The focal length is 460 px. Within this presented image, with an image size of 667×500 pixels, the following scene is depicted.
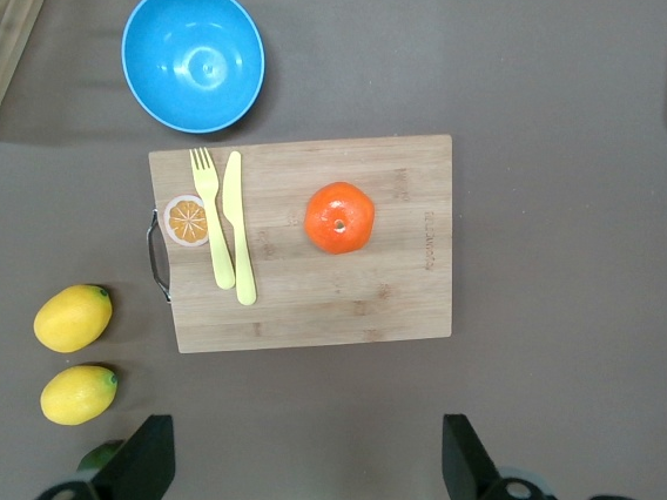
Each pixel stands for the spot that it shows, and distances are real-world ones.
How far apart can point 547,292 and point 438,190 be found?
192mm

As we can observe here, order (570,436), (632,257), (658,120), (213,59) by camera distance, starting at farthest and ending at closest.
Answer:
1. (570,436)
2. (632,257)
3. (658,120)
4. (213,59)

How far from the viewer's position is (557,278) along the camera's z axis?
1.794ft

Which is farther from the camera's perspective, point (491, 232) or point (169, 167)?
point (491, 232)

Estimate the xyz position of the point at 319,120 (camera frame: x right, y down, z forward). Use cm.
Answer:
(-1.5, -14.3, 50.2)

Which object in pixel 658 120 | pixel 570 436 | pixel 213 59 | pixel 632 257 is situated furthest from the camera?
pixel 570 436

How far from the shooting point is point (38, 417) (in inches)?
22.60

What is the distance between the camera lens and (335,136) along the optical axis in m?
0.506

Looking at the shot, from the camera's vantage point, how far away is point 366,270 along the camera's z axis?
526 mm

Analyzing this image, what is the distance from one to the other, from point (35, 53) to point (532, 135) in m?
0.543

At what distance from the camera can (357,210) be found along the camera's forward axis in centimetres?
45.7

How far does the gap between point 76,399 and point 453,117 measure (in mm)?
529

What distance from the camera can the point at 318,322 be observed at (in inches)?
21.25

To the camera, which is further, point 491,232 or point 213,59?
point 491,232

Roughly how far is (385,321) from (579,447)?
1.083ft

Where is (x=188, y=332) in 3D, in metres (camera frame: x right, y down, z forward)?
(-0.171, 0.098, 0.539)

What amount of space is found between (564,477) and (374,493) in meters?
0.261

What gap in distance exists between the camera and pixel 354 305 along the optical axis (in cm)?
53.6

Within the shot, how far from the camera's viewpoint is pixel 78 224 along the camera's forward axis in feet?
1.706

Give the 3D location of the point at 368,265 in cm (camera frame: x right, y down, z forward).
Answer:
(4.0, 1.8, 52.5)

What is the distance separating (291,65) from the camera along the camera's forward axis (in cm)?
48.8

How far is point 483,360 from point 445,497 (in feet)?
0.677
